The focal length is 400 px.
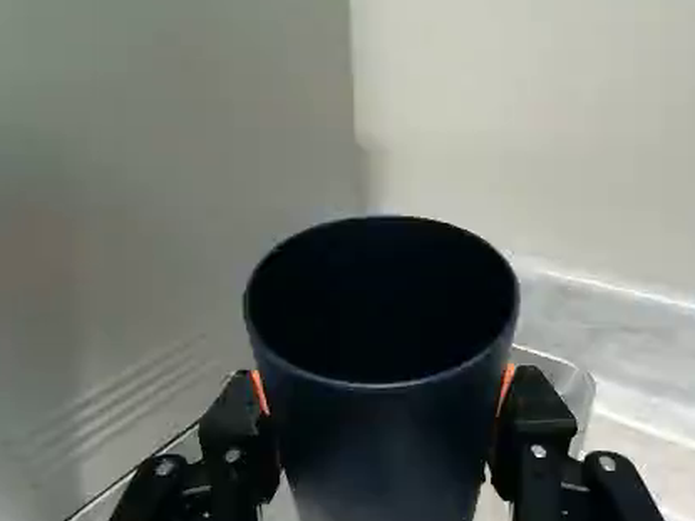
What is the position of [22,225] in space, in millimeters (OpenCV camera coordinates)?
(-144, -15, 191)

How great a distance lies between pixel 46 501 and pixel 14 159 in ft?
0.59

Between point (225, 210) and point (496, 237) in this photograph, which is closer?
point (225, 210)

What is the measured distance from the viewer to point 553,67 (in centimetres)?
31.1

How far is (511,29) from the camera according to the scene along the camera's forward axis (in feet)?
1.05

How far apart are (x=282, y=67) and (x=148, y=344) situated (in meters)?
0.20

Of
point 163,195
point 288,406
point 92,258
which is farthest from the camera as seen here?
point 163,195

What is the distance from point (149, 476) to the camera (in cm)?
11.8

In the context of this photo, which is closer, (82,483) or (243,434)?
(243,434)

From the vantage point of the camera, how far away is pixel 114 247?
0.739 feet

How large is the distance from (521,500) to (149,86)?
246 millimetres

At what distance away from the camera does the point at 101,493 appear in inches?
9.79

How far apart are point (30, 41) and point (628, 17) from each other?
0.35 metres

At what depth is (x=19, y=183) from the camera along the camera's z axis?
0.611 ft

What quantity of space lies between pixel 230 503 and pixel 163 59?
215 mm

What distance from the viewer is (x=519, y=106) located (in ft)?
1.10

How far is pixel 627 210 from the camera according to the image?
31.2cm

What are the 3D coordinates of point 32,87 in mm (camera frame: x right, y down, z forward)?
(-133, -73, 183)

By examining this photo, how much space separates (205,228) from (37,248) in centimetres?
9.0

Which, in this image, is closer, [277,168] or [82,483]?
[82,483]

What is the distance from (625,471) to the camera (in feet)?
0.35

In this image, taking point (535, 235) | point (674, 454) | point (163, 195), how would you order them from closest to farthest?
point (163, 195), point (674, 454), point (535, 235)

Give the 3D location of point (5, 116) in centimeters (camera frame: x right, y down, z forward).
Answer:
(-14.0, -5.9, 17.8)
